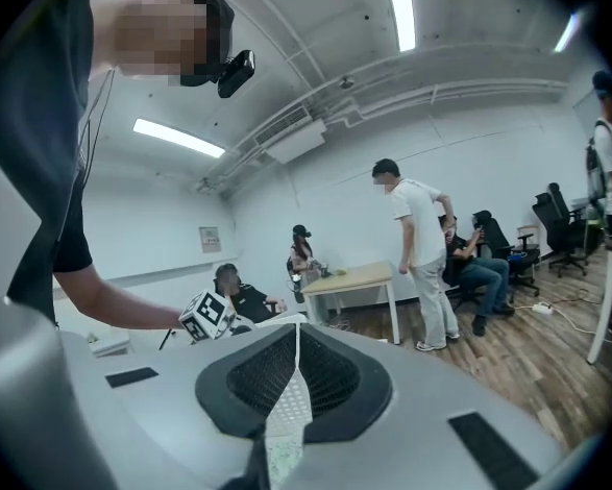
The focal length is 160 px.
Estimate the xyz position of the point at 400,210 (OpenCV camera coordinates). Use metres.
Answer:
(0.707, -0.260, 1.078)

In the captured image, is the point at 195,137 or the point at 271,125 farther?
the point at 271,125

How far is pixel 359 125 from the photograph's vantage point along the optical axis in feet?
7.414

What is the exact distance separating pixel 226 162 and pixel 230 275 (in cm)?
238.0

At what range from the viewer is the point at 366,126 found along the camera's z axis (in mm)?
2214

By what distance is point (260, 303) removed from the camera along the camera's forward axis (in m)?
1.598

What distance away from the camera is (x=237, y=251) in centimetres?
356.7

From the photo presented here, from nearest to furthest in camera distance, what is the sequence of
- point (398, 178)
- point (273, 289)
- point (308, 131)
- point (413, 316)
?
point (398, 178) < point (413, 316) < point (308, 131) < point (273, 289)

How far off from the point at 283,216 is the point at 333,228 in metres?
1.008

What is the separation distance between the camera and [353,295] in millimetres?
2489

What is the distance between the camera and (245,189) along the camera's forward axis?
3.357 meters

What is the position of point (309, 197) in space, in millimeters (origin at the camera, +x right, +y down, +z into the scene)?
(59, -841, 2743)

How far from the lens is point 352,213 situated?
2.450 meters

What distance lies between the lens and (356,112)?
1944 mm

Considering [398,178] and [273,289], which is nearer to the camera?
[398,178]

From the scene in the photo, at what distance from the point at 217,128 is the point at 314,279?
2.847m

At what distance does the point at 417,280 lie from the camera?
1.147 m

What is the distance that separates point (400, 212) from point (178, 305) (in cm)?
337.3

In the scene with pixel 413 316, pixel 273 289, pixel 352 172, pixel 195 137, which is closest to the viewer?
pixel 195 137

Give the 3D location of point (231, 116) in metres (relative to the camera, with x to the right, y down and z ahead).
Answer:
(-1.108, -1.987, 1.893)

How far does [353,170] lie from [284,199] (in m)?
1.362

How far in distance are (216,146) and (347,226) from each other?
2257 millimetres

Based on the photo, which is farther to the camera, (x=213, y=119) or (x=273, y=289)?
(x=273, y=289)
